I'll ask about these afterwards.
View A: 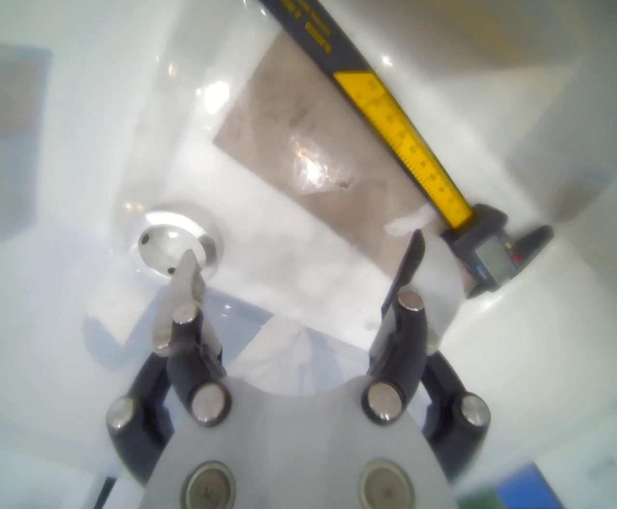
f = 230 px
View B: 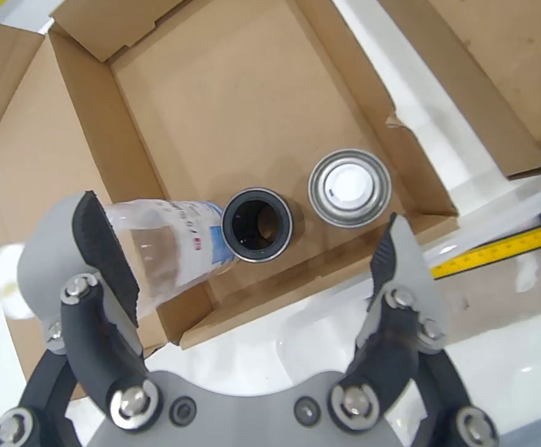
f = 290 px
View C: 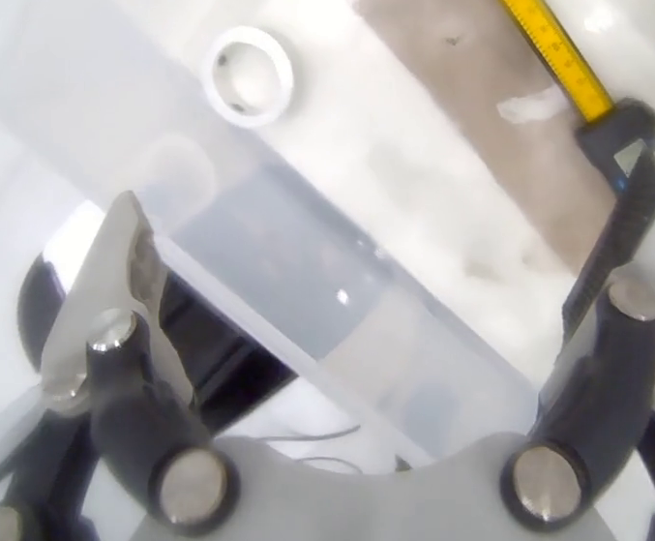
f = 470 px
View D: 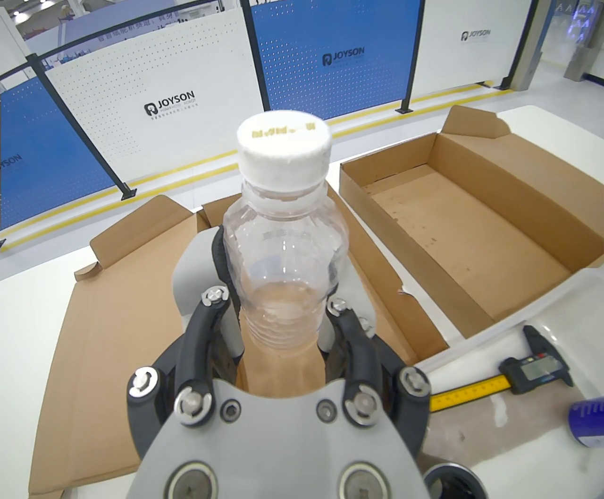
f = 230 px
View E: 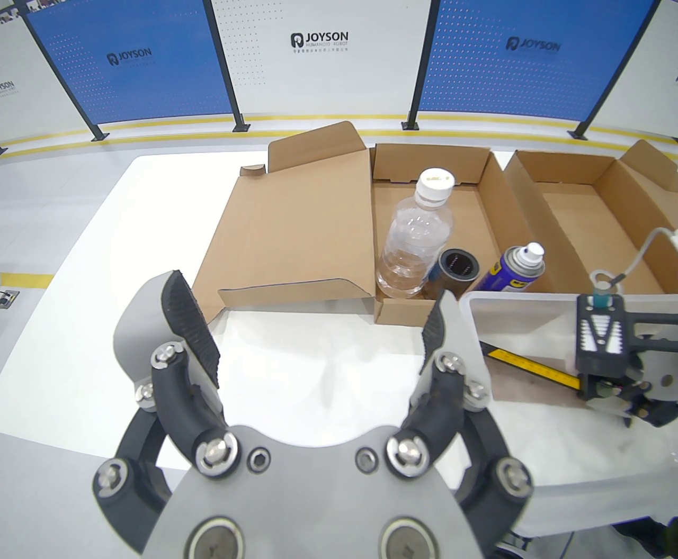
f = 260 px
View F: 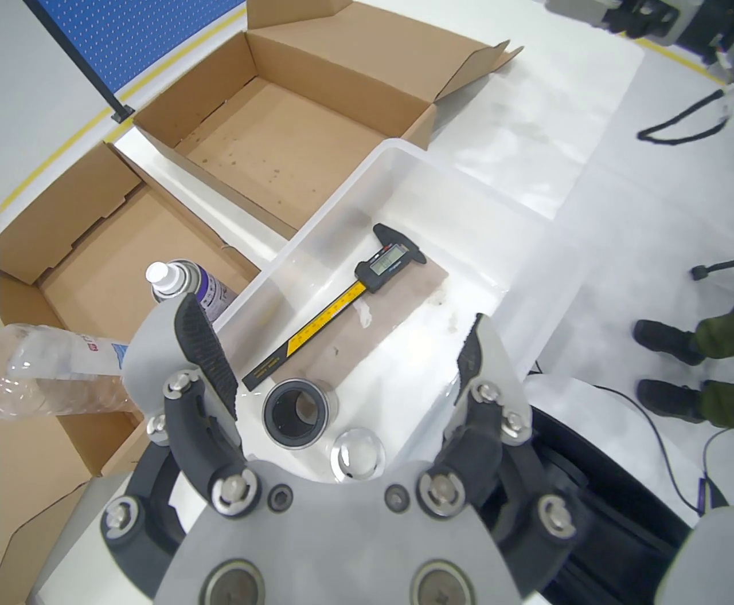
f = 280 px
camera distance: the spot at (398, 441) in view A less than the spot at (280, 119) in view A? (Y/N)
Y
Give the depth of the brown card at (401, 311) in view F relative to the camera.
29.5 cm
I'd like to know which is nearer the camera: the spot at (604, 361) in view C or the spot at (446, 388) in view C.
the spot at (604, 361) in view C
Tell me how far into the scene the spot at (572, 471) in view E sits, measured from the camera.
24.5 cm
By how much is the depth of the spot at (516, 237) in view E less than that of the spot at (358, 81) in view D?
167.7 cm
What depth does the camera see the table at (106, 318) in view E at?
37.1 cm
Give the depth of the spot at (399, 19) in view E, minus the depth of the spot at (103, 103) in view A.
144.9 cm
